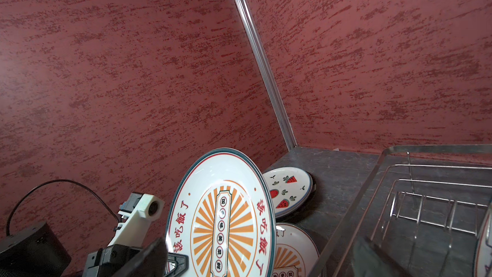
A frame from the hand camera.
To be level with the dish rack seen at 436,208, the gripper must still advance 19 cm.
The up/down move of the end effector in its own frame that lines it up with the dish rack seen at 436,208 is 17 cm down.
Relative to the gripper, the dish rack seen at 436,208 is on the right.
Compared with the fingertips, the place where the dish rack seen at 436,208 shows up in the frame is higher.
